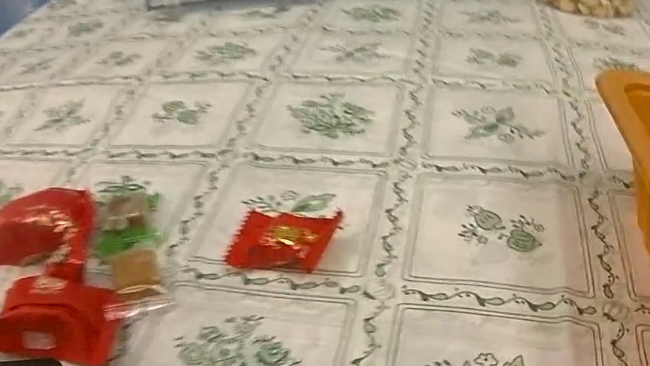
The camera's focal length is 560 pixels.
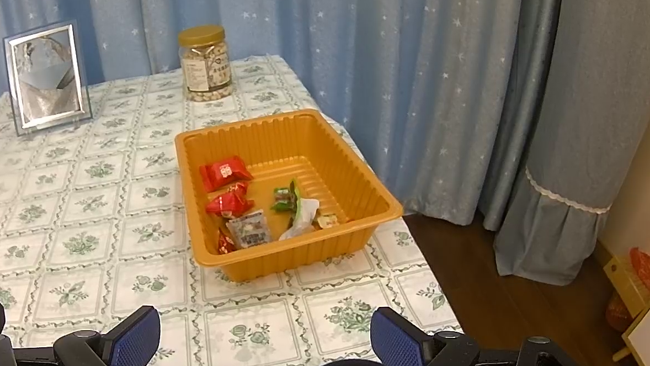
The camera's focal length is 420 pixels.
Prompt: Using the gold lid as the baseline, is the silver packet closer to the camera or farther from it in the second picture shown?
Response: closer

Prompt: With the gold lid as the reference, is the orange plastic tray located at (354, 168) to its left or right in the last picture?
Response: right

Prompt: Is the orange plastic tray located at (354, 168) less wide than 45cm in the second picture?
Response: yes

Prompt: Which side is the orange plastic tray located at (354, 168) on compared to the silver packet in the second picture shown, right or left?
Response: right

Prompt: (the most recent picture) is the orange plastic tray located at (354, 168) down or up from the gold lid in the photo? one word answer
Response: down

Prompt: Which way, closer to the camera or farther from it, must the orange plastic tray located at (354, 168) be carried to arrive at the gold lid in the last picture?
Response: farther

